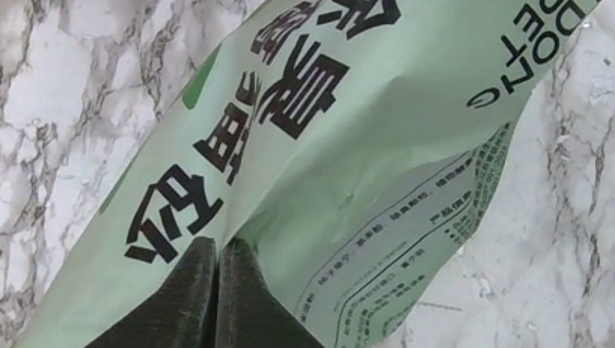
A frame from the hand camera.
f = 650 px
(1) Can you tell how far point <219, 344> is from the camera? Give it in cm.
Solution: The z-distance from the camera to point <219, 344> is 8.6 cm.
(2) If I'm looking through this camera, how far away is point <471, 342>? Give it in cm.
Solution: The range from the camera to point <471, 342> is 33.8 cm.
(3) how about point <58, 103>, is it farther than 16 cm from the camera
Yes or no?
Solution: yes
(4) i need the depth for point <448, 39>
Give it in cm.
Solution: The depth of point <448, 39> is 13.5 cm.
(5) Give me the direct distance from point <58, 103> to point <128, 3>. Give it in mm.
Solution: In the real scene, point <58, 103> and point <128, 3> are separated by 64 mm, point to point.
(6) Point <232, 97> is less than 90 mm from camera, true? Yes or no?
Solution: no
